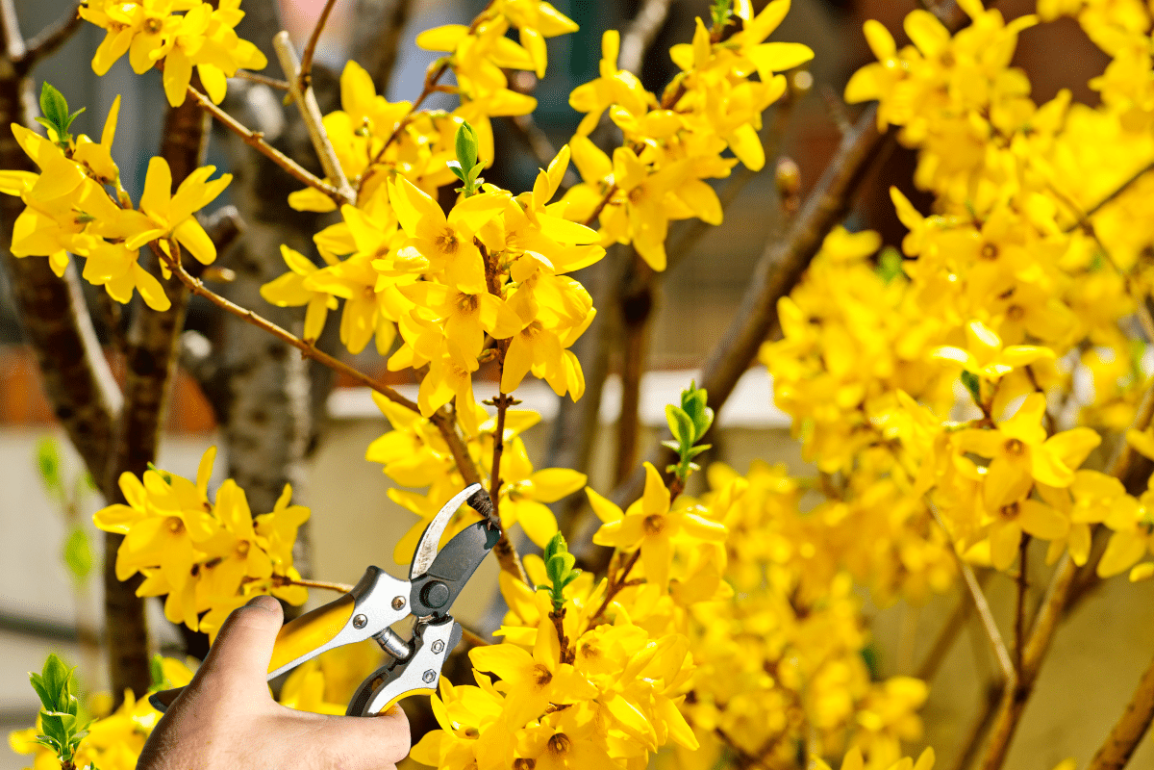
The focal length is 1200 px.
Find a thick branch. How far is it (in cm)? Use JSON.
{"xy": [145, 416], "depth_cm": 71.6}
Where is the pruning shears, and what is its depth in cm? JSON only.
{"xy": [391, 608], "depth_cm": 50.8}
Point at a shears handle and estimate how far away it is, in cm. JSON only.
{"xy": [331, 625], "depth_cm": 49.7}
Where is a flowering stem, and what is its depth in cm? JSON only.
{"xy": [277, 329], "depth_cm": 53.6}
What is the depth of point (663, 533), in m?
0.535
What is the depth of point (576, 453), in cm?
94.3
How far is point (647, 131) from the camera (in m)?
0.560
